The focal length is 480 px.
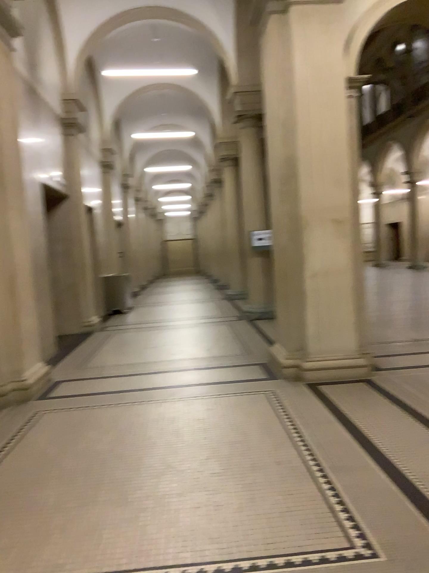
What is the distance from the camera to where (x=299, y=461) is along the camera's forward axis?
3211mm

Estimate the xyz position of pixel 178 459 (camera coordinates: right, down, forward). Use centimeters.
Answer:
(-25, 126, 336)

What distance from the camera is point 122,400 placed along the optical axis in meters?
4.74

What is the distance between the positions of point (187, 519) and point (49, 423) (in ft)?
7.14

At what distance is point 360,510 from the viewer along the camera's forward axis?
257 cm

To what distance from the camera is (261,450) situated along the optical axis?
3430mm

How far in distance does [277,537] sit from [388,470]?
3.31 feet

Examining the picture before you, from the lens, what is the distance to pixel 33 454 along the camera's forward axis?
3.64 m

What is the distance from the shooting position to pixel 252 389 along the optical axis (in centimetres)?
486

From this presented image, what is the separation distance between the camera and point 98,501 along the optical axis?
284cm

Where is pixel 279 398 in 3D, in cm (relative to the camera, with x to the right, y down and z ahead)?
(62, 112, 452)

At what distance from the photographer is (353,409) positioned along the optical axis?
13.5ft

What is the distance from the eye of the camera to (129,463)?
334 centimetres

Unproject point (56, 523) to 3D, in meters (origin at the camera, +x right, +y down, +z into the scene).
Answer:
(-0.87, 1.34, 2.63)
